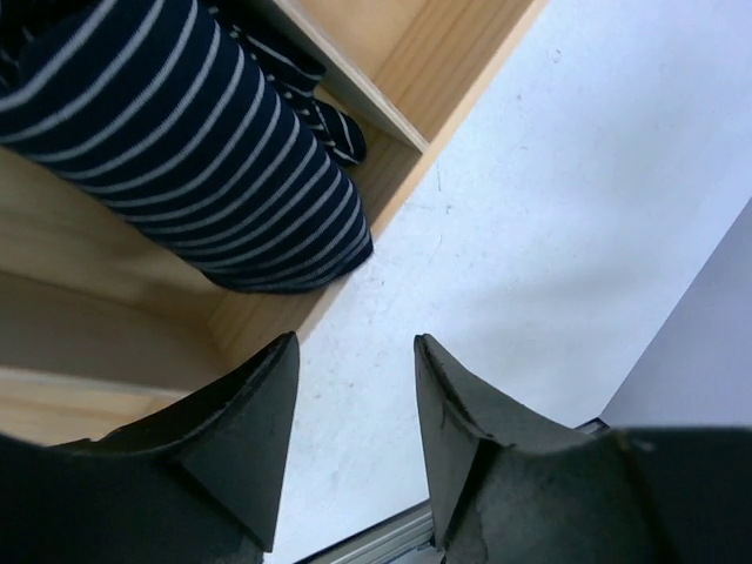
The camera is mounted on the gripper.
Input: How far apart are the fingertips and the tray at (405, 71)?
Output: About 10.0 cm.
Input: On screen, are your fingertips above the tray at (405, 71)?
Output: No.
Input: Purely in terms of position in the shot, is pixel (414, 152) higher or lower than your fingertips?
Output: Higher.
